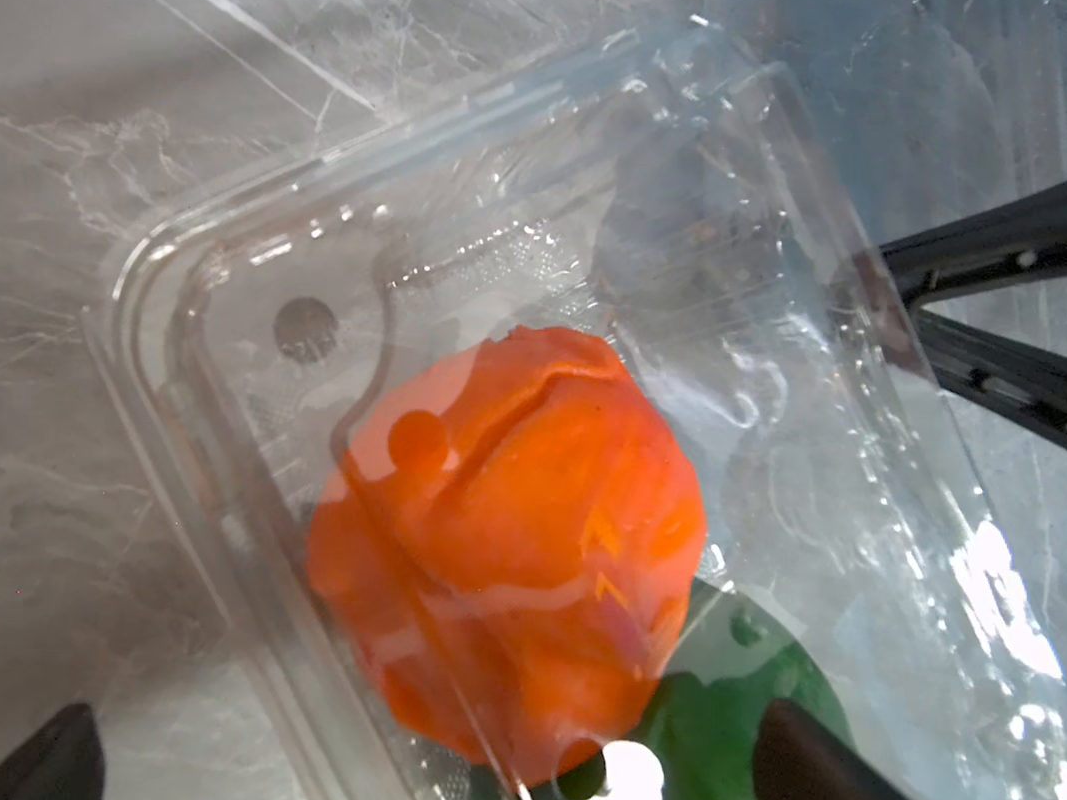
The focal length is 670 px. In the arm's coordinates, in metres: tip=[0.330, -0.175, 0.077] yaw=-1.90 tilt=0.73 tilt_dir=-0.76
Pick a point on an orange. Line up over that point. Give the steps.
Orange: pixel (508, 544)
Where the gripper would land: (345, 646)
Gap right in the picture ≈ 0.013 m
Gap up in the picture ≈ 0.024 m
Picture right, in the arm's axes = (cos(yaw), sin(yaw)) = (cos(-1.90), sin(-1.90)) = (-0.323, -0.946)
Picture up, in the arm's axes = (-sin(yaw), cos(yaw)) = (0.946, -0.323)
Move = gap right · picture right + gap up · picture up = 0.013 · (-0.323, -0.946) + 0.024 · (0.946, -0.323) = (0.019, -0.020) m
Target = tip + move = (0.330, -0.175) + (0.019, -0.020) = (0.349, -0.195) m
Length of the move = √(0.019² + (-0.020)²) = 0.028 m
Lined up already (within 0.02 m)? 0.028 ≥ 0.02, so no
